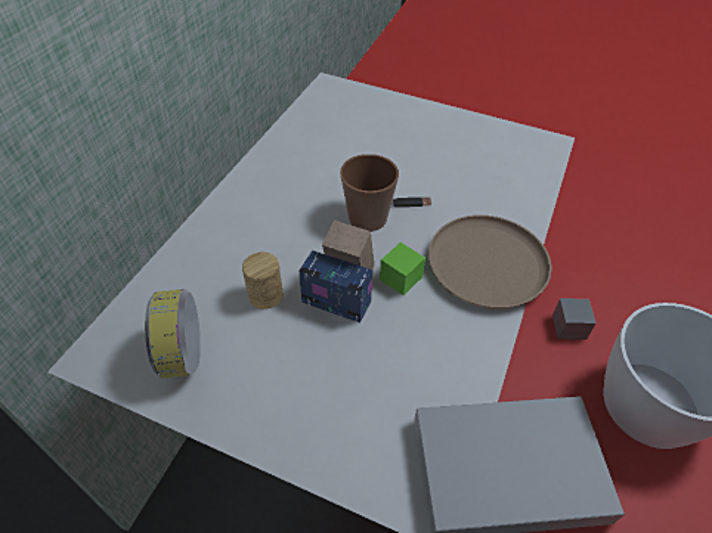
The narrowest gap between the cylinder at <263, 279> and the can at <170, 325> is 2.2 in.
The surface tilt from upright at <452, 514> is 90°.
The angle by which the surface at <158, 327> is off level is 25°.
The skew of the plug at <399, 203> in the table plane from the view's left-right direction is 4°.
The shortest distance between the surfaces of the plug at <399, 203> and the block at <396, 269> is 3.7 in.
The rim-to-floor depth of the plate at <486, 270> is 0.4 in.
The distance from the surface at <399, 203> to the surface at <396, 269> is 5.6 in.
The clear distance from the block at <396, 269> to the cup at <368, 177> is 2.1 in.
